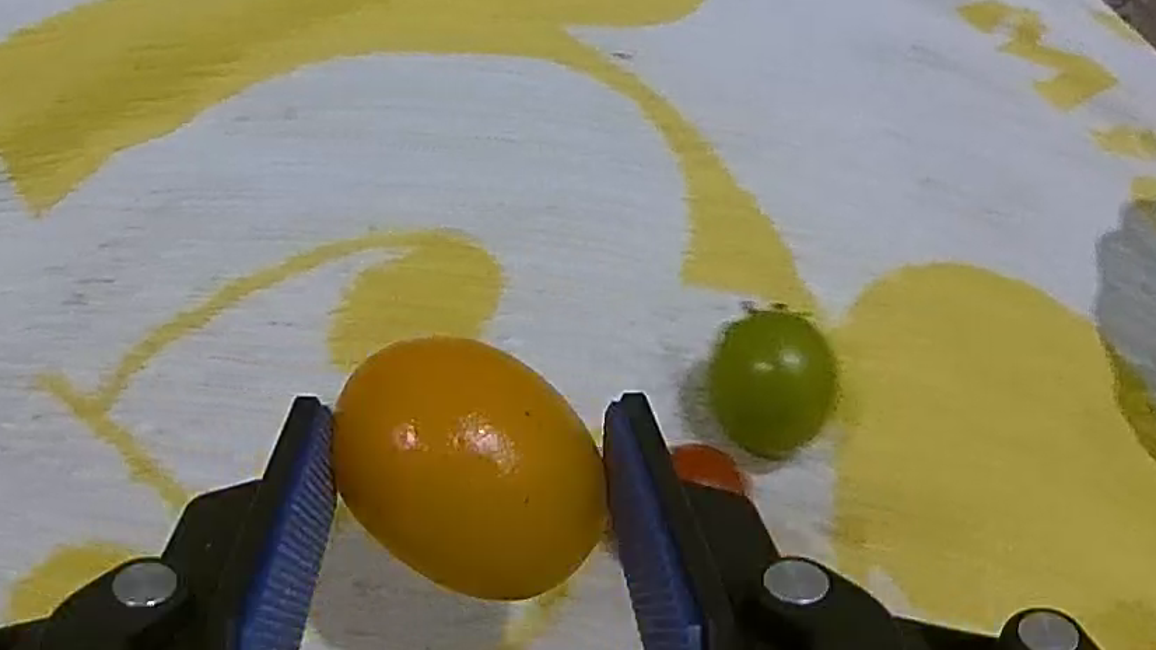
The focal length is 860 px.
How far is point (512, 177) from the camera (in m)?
0.261
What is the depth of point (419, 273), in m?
0.231
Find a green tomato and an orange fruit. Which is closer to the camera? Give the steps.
Green tomato: pixel (770, 377), depth ≈ 18.6 cm
Orange fruit: pixel (466, 465), depth ≈ 11.3 cm
Depths: 11.3 < 18.6
Closer to the camera: orange fruit
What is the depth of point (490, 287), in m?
0.231
